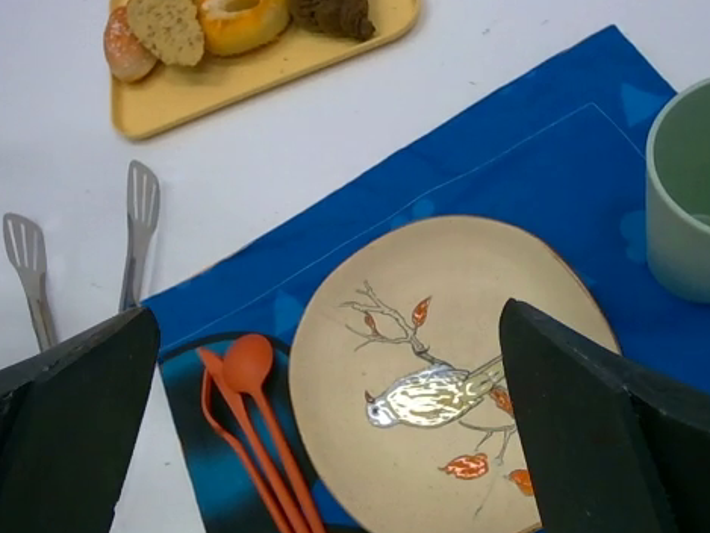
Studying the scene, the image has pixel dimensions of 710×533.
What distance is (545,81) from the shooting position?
16.99 inches

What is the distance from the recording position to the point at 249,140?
0.51 metres

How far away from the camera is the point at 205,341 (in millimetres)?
446

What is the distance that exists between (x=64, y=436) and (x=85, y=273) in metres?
0.45

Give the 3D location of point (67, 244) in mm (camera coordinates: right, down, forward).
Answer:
(-258, -20, 531)

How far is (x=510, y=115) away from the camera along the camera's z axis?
433 mm

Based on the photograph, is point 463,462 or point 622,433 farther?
point 463,462

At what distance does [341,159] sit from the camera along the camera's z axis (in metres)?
0.47

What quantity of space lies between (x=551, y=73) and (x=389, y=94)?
0.412 feet

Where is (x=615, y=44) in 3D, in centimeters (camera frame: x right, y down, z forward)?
(18.5, -15.8, 41.9)

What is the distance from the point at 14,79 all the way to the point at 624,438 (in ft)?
2.41

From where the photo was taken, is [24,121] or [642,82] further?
[24,121]

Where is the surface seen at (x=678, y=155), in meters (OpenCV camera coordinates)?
(0.168, -0.058, 0.307)

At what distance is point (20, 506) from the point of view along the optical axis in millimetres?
90

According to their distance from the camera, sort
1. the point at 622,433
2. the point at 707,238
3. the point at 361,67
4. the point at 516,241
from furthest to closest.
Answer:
the point at 361,67
the point at 516,241
the point at 707,238
the point at 622,433

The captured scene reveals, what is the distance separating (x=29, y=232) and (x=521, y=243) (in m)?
0.44

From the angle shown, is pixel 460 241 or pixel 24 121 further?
pixel 24 121

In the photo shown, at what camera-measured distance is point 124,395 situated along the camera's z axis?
0.423ft

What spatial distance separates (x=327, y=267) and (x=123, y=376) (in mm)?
309

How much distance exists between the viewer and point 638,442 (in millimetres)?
78

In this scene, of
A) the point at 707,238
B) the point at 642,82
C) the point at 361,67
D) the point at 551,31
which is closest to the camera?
the point at 707,238

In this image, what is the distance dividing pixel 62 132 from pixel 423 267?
40.8 centimetres

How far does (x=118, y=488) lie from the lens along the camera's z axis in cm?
12.7
